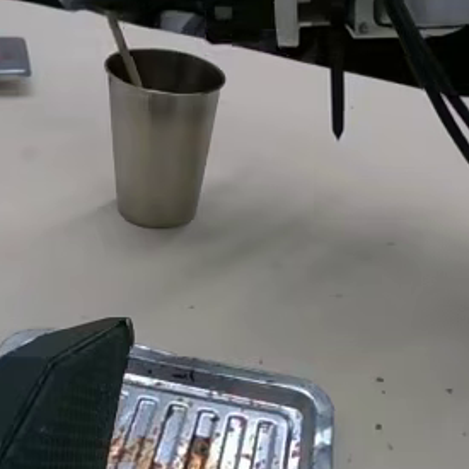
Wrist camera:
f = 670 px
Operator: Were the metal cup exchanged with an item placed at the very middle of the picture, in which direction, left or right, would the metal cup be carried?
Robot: Right.
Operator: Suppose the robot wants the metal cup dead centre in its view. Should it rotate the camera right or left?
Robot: Left.
